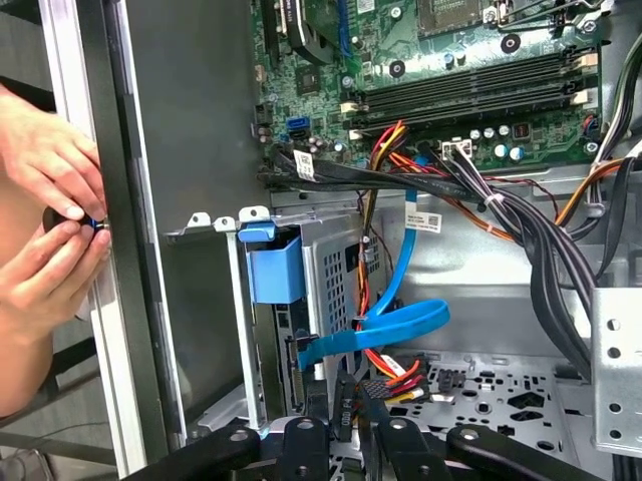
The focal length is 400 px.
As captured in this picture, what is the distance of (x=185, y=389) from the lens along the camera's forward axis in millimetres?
223

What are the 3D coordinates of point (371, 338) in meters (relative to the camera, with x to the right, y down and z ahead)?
(0.021, 0.037, 0.160)

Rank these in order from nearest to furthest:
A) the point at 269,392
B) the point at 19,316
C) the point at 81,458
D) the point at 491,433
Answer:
the point at 491,433 → the point at 269,392 → the point at 19,316 → the point at 81,458

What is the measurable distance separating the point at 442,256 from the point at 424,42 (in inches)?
6.17

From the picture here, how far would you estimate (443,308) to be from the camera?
19.3cm

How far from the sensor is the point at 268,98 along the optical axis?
1.098 feet

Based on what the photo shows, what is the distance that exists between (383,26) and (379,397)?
26.2cm

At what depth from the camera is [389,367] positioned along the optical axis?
0.717ft

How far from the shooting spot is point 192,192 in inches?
9.83

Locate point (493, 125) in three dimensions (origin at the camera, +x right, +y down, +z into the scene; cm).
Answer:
(11.7, -8.0, 26.5)

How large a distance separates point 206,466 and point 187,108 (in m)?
0.216

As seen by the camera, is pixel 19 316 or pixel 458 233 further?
pixel 19 316

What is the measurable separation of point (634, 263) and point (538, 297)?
54 millimetres

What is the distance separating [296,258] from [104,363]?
42.7 centimetres

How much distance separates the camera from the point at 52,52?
18.29 inches

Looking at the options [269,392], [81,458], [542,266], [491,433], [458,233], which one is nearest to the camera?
[491,433]

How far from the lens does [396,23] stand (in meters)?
0.286

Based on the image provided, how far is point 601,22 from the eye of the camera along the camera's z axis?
0.780ft

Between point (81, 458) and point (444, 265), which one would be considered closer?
point (444, 265)

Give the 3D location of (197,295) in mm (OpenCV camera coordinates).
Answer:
(-75, 31, 244)

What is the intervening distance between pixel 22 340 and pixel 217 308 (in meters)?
0.367

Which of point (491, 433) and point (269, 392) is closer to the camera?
point (491, 433)

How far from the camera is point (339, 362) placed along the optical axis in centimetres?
22.9
